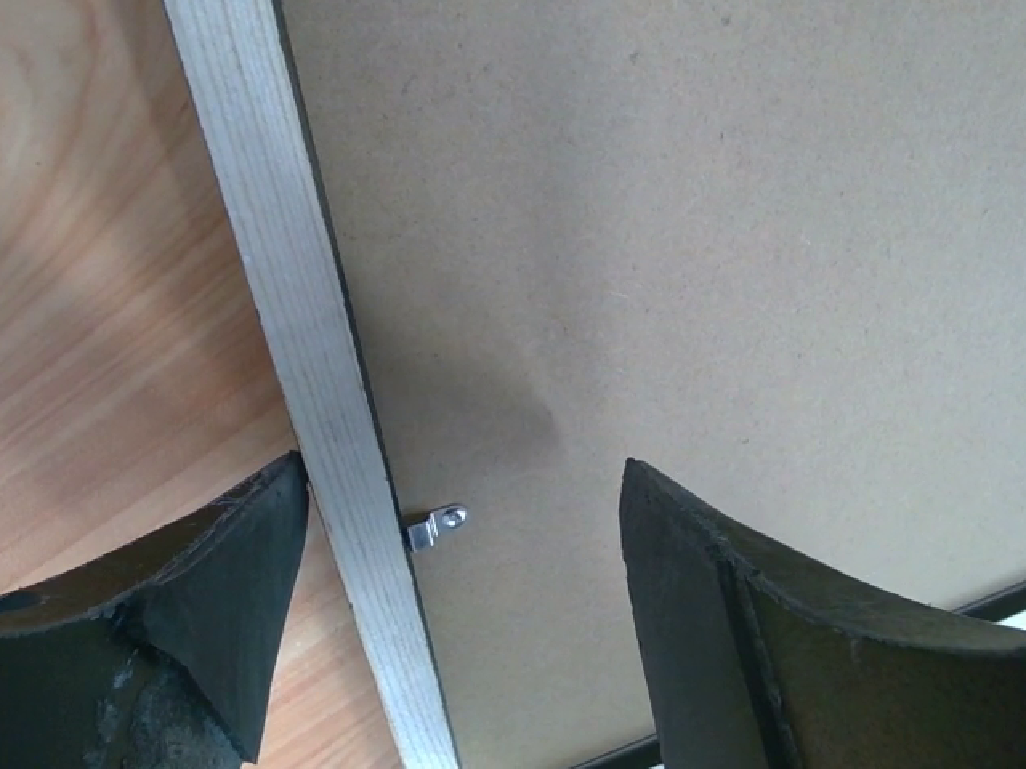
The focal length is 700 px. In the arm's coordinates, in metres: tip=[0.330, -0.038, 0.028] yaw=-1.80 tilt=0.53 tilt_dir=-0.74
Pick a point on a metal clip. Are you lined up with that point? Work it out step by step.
Metal clip: at (444, 519)
Where the gripper would land: (443, 435)
Error right in the picture: about 0.000 m
Error up in the picture: about -0.024 m
Picture right, in the arm's axes = (cos(yaw), sin(yaw)) = (cos(-1.80), sin(-1.80)) = (-0.227, -0.974)
Picture up, in the arm's axes = (-sin(yaw), cos(yaw)) = (0.974, -0.227)
Move = error right * picture right + error up * picture up = 0.000 * (-0.227, -0.974) + (-0.024) * (0.974, -0.227) = (-0.023, 0.005) m
New position = tip + move = (0.330, -0.038) + (-0.023, 0.005) = (0.307, -0.033) m
Length of the move = sqrt((-0.023)^2 + 0.005^2) = 0.024 m
Lined up (within 0.02 m)? 0.024 >= 0.02, so no
